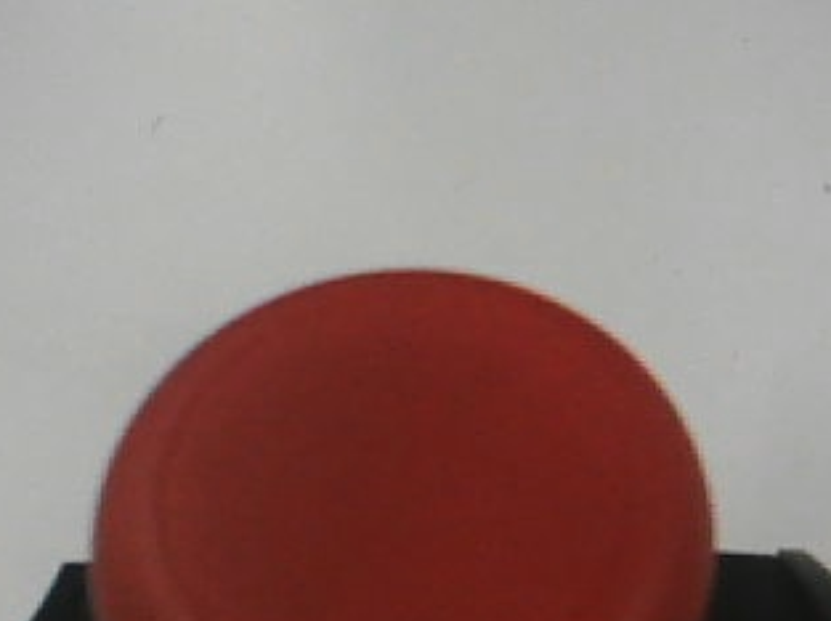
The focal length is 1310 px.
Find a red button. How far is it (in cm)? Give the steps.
Pixel: (407, 537)
Edges: (94, 550), (715, 550)
Span in the image = 715 - 94 = 621 px
Actual span ~ 3.9 cm
Depth = focal length * actual span / span in the image = 1310 * 3.9 / 621 = 8.2 cm
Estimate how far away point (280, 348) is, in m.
0.090
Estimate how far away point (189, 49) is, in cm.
21.6
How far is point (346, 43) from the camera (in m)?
0.218
